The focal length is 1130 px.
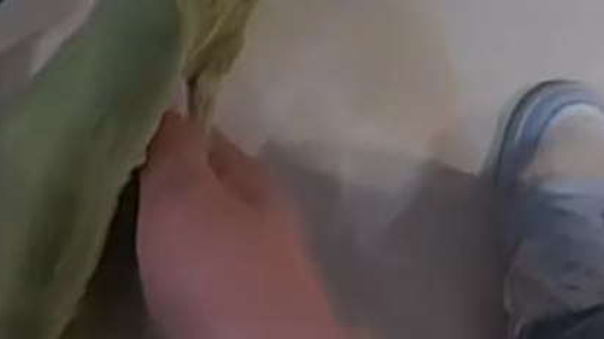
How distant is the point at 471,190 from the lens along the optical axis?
79.1 centimetres

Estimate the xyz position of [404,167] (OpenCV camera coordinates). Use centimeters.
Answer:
(7.1, -0.1, 78.2)

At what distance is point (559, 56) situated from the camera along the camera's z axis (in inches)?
32.82

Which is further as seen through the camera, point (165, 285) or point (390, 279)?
point (390, 279)

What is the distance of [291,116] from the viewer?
0.81 meters

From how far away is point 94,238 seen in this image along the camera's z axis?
30.6cm

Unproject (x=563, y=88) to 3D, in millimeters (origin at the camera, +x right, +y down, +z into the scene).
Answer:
(178, -55, 771)

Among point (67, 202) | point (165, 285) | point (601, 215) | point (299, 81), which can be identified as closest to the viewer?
point (165, 285)

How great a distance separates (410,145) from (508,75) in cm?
11.4

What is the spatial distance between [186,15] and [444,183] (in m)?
0.52

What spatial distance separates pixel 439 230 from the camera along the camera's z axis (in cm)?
78.8

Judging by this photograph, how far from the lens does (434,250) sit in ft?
2.58

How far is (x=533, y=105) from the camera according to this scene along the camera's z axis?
30.04 inches

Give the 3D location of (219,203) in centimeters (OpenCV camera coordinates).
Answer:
(-2.1, 0.9, 29.1)

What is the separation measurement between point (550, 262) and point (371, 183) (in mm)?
144

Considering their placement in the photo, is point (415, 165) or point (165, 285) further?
point (415, 165)

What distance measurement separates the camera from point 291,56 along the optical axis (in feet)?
2.64

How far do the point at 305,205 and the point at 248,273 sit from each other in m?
0.54

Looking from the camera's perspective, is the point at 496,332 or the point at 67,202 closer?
the point at 67,202

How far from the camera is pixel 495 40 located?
84.9cm

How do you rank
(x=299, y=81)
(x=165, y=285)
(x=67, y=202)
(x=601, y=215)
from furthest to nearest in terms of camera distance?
(x=299, y=81) > (x=601, y=215) > (x=67, y=202) > (x=165, y=285)

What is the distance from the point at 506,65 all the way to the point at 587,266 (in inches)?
8.42

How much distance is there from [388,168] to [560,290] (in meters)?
0.15
